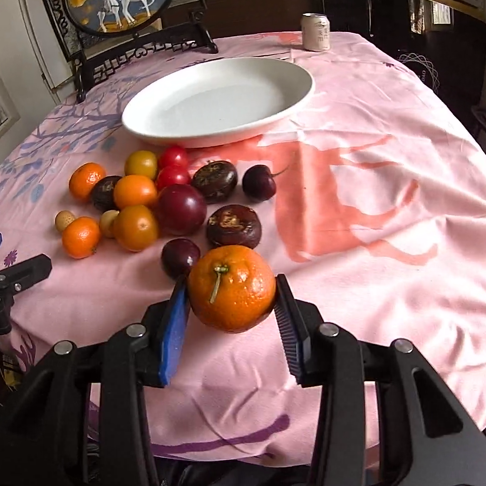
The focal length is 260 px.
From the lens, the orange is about 9.7 cm away.
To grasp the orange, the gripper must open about 3.8 cm.
